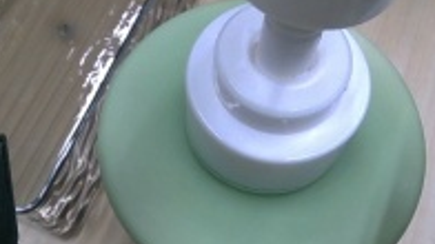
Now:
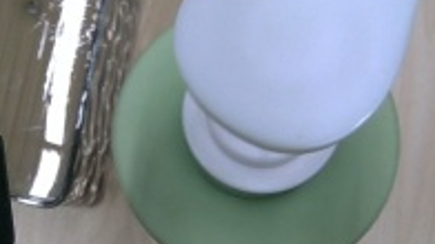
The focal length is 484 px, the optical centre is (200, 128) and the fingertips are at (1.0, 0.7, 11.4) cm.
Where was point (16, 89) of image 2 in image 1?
[25, 102]
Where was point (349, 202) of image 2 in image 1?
[362, 220]
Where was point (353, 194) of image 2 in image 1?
[364, 217]
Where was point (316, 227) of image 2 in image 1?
[320, 241]
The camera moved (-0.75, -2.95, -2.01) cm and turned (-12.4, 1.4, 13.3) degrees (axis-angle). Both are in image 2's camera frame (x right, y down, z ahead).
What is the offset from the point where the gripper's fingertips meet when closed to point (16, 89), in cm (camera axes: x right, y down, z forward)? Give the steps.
Match in image 1: (25, 102)
Lens distortion: small
Without the rotation = (25, 102) rotated by (12.4, -1.4, -13.3) degrees = (-7, 39)
Parallax in y = 39 - 89 = -50 px
Pixels from centre = 39 - 128 = -89 px
Depth = (focal length * move down - pixels from centre * move ahead) / parallax = (484 * (-2.95) - (-89) * (-2.01)) / (-50) = (-1427.8 - 178.89) / (-50) = -1606.69 / (-50) = 32.1 cm
Right of the camera = (x - centre x) * depth / focal length = (16 - 200) * 32.1 / 484 = -12.2 cm
Down from the camera = (y - centre y) * depth / focal length = (89 - 128) * 32.1 / 484 = -2.6 cm
Offset = (right, down, depth) - fingertips = (-12.2, -2.6, 32.1) - (1.0, 0.7, 11.4) = (-13.2, -3.3, 20.7) cm
If I closed now, would that point be between the fingertips? no
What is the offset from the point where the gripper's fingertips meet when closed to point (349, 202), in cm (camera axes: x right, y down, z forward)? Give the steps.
Match in image 1: (362, 220)
Lens distortion: small
Without the rotation = (362, 220) rotated by (12.4, -1.4, -13.3) degrees = (352, 77)
Parallax in y = 77 - 202 = -125 px
Pixels from centre = 77 - 128 = -51 px
Depth = (focal length * move down - pixels from centre * move ahead) / parallax = (484 * (-2.95) - (-51) * (-2.01)) / (-125) = (-1427.8 - 102.51) / (-125) = -1530.31 / (-125) = 12.2 cm
Right of the camera = (x - centre x) * depth / focal length = (349 - 200) * 12.2 / 484 = 3.8 cm
Down from the camera = (y - centre y) * depth / focal length = (202 - 128) * 12.2 / 484 = 1.9 cm
Offset = (right, down, depth) - fingertips = (3.8, 1.9, 12.2) - (1.0, 0.7, 11.4) = (2.8, 1.2, 0.8) cm
If I closed now, would that point be between the fingertips? maybe
